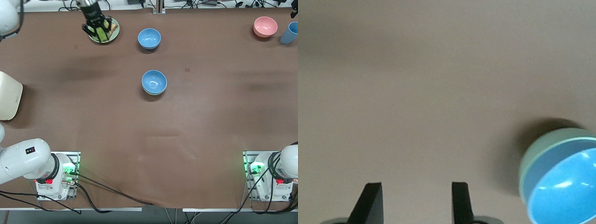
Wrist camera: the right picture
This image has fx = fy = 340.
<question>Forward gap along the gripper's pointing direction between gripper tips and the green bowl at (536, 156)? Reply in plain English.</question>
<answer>Roughly 0.242m.</answer>
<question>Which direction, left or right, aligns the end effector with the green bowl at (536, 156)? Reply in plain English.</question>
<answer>I'm going with right.</answer>
